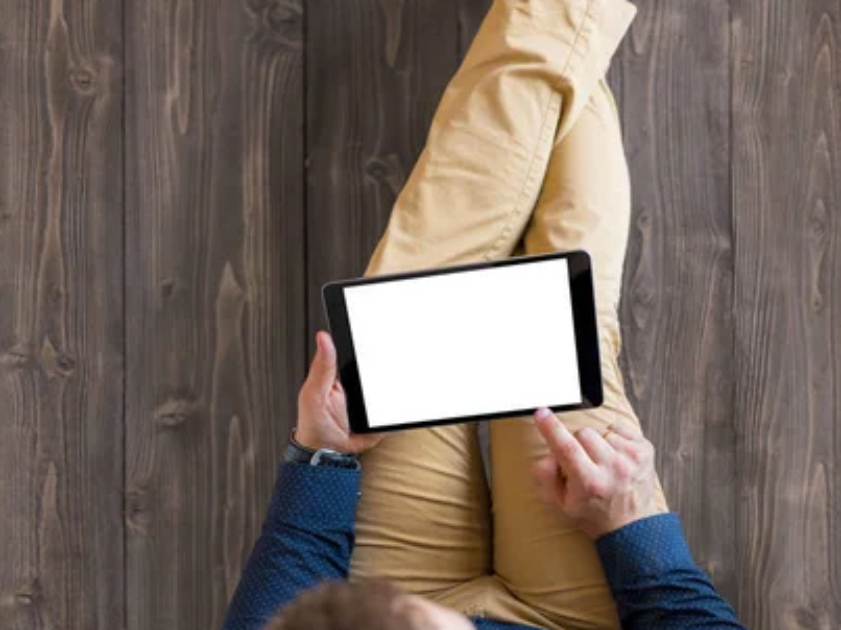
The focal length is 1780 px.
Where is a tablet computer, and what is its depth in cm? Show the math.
Position in the image: (466, 343)
Endpoints: (339, 355), (597, 326)
Apparent size = sqrt((597 - 339)^2 + (355 - 326)^2) = 260 px
Real size: about 20.8 cm
Distance = focal length * real size / apparent size = 1780 * 20.8 / 260 = 142.4 cm
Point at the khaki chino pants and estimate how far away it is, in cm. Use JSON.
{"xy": [508, 207], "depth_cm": 149.7}
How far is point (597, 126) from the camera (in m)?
1.541
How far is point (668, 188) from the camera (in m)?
1.636
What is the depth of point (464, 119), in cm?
150.8
